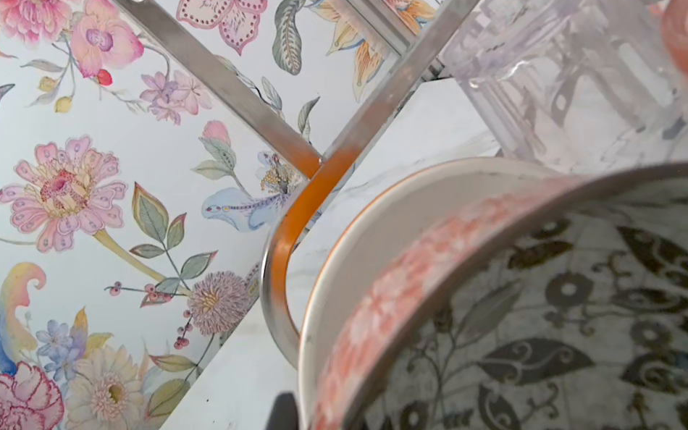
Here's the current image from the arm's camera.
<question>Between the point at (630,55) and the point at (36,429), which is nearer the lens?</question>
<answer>the point at (630,55)</answer>
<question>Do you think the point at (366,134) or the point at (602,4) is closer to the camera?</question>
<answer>the point at (602,4)</answer>
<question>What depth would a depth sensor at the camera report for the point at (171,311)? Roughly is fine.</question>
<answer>708 mm</answer>
